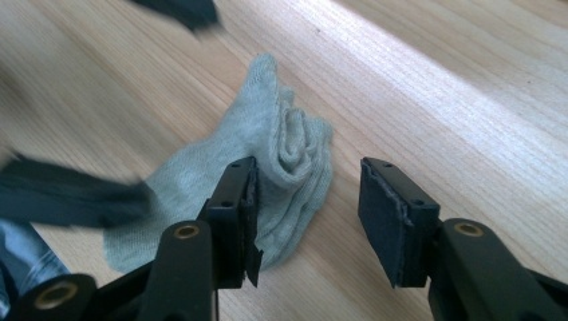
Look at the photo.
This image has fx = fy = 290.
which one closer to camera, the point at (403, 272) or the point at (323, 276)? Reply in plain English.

Comparing the point at (403, 272) and the point at (323, 276), the smaller distance from the camera belongs to the point at (403, 272).

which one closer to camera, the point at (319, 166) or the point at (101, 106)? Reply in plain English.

Comparing the point at (319, 166) and the point at (101, 106), the smaller distance from the camera belongs to the point at (319, 166).

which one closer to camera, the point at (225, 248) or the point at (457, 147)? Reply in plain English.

Comparing the point at (225, 248) and the point at (457, 147), the smaller distance from the camera belongs to the point at (225, 248).

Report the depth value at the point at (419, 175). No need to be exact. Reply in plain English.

The distance from the camera to the point at (419, 175) comes out to 11 cm.

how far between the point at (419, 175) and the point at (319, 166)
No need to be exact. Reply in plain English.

Straight-line distance, the point at (419, 175) to the point at (319, 166): 4 cm.

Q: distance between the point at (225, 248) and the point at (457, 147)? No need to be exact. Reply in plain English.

The distance from the point at (225, 248) to the point at (457, 147) is 9 cm.

